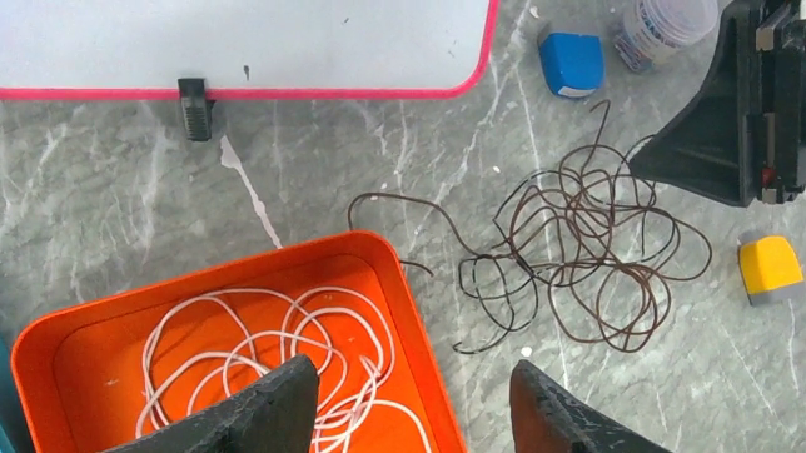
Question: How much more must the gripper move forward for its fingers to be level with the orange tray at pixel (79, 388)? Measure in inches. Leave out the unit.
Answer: 2.4

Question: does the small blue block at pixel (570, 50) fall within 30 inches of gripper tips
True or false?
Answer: true

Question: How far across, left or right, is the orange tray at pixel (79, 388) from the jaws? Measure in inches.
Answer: 7.1 left

